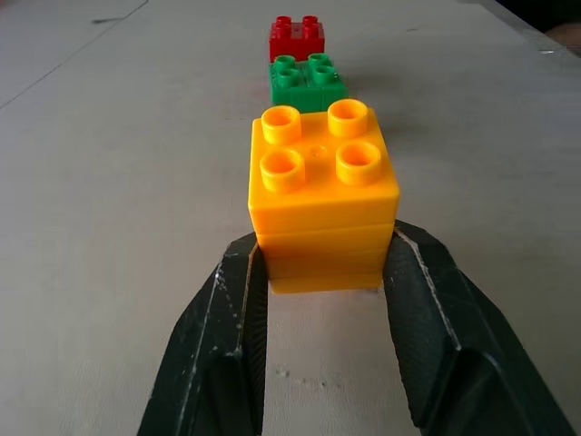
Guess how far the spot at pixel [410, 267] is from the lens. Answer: Around 75 millimetres.
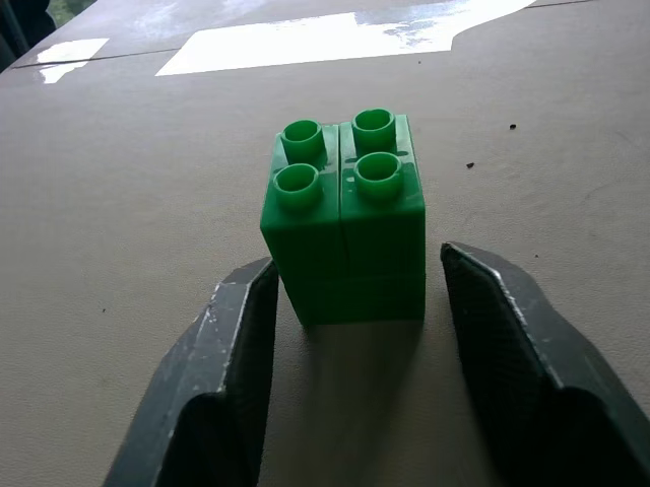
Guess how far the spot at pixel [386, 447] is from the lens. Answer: Around 83 millimetres.
